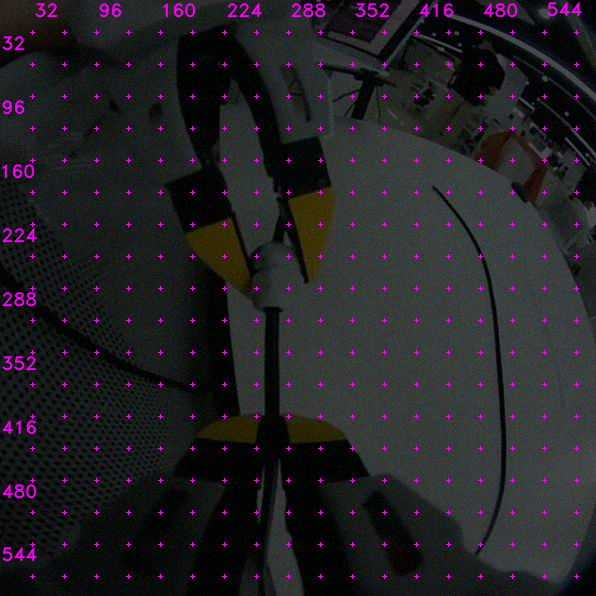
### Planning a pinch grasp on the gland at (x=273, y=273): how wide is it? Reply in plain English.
The real-world width of the gland at (x=273, y=273) is close to 22 mm.

